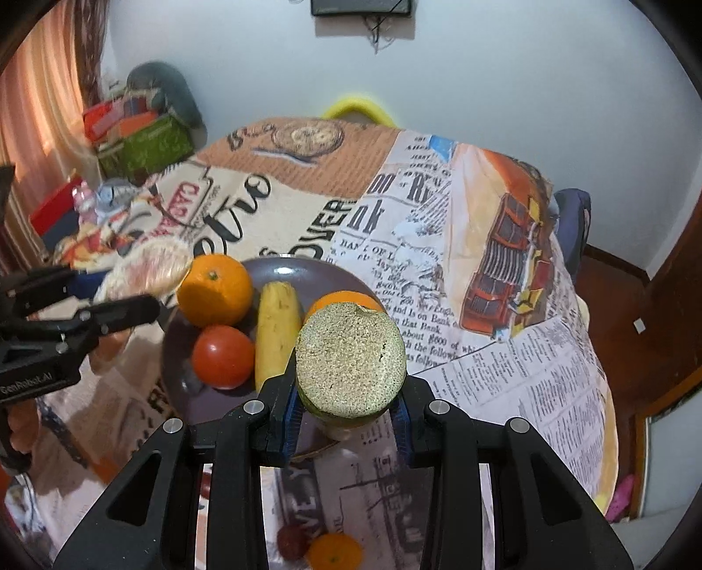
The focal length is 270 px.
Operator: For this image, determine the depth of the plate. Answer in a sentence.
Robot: It's roughly 193 millimetres from the lens.
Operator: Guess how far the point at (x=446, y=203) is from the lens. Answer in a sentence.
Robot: I'd say 323 millimetres.
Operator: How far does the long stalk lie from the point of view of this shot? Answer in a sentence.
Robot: There isn't a long stalk in this view.
